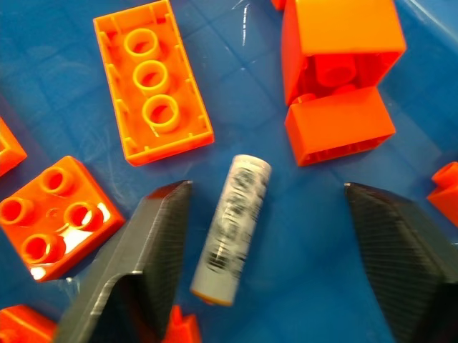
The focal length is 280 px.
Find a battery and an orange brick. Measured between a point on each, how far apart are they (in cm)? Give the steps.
Battery: pixel (223, 256), depth: about 8.9 cm
Orange brick: pixel (59, 217), depth: about 9.4 cm
Gap in the image plane: about 5.6 cm
Depth gap = 9.4 - 8.9 = 0.5 cm
Straight-line distance = sqrt(gap in the image plane^2 + depth gap^2) = sqrt(5.6^2 + 0.5^2) = 5.6 cm
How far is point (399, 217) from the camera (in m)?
0.069
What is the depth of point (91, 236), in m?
0.093
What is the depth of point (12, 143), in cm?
10.7
